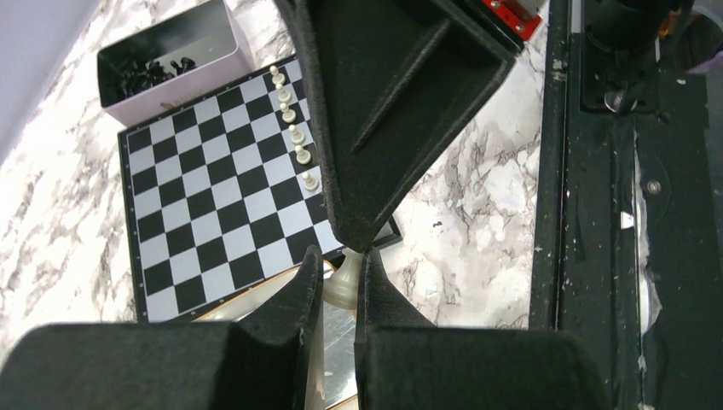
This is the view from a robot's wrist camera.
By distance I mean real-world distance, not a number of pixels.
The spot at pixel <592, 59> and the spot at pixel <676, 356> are 30.3 centimeters apart.
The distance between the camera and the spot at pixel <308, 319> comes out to 8.9 centimeters.
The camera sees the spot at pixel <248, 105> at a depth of 45.3 centimeters.
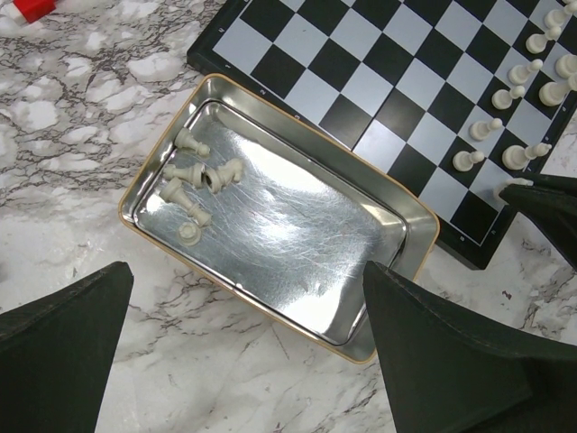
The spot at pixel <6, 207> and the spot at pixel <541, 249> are 42.5 centimeters apart.
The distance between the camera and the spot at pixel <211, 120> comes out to 29.3 centimeters.
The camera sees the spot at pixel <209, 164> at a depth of 28.9 centimeters.
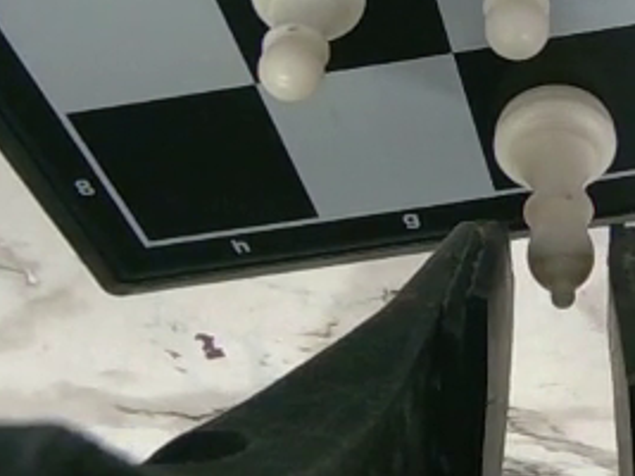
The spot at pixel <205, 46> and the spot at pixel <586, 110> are 5.9 centimeters apart.
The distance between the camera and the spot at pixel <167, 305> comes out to 24.2 centimeters.
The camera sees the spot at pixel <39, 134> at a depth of 18.2 centimeters.
